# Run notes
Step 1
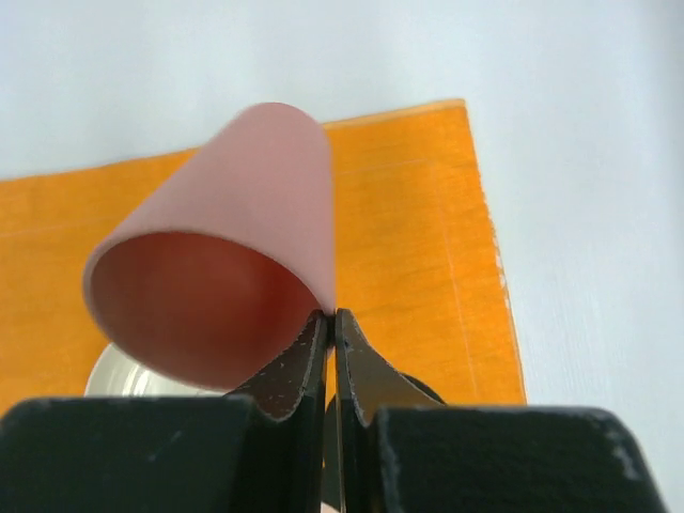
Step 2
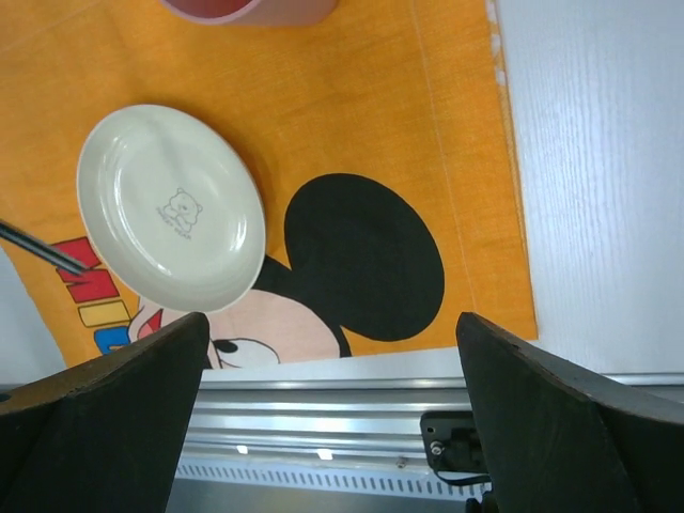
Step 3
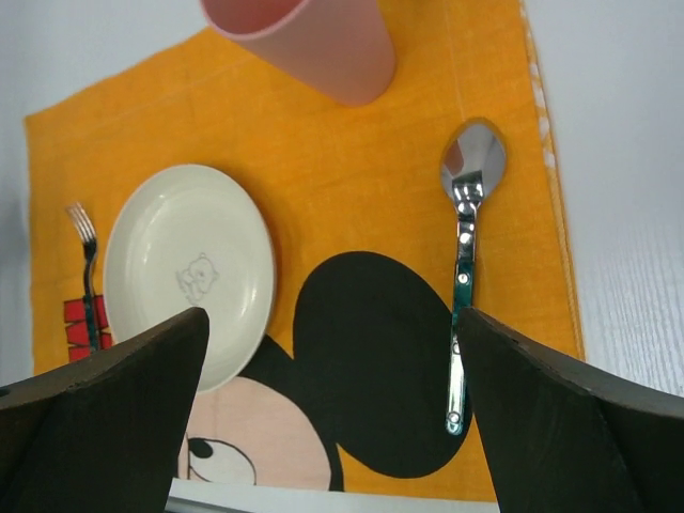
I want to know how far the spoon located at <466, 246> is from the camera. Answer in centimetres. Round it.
approx. 28 centimetres
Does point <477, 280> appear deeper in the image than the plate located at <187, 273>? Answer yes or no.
no
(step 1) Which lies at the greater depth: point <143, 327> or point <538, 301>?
point <538, 301>
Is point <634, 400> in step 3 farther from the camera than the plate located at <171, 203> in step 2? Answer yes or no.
no
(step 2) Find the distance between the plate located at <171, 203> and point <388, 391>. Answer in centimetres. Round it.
approx. 28 centimetres
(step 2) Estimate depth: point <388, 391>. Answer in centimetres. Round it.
approx. 43 centimetres
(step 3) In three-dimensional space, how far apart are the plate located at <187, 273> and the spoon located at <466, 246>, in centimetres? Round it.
approx. 25 centimetres
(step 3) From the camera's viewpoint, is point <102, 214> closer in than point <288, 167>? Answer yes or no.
no
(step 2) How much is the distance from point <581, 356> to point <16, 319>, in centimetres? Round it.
approx. 66 centimetres
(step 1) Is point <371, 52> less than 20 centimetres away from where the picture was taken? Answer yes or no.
no
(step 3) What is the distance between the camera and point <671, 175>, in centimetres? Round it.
approx. 24 centimetres
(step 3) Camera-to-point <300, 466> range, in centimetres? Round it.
approx. 33 centimetres
